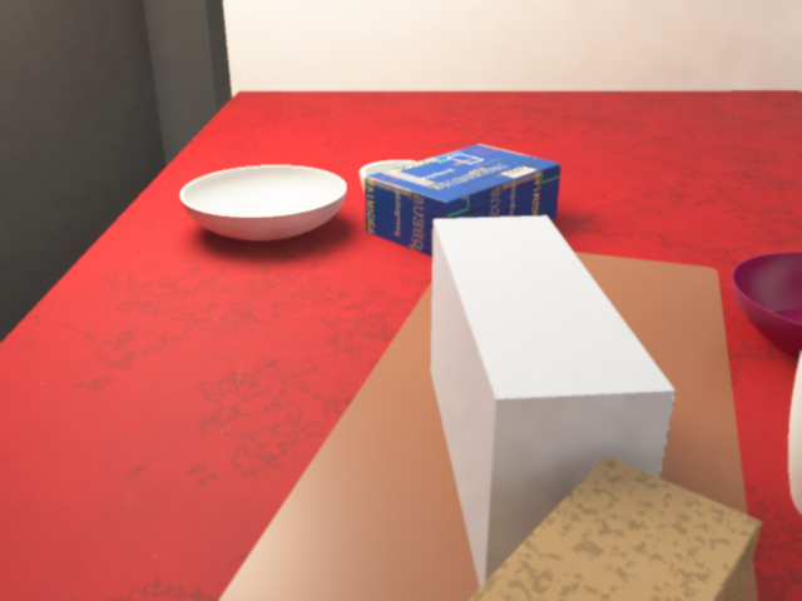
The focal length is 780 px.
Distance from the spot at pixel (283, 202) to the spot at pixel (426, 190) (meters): 0.19 m
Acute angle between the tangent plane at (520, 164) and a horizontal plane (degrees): 0°
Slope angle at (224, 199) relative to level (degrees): 37°
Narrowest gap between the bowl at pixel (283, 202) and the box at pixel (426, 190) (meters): 0.02 m
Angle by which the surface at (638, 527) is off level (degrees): 0°
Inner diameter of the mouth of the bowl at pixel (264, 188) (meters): 0.15 m
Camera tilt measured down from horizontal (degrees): 26°
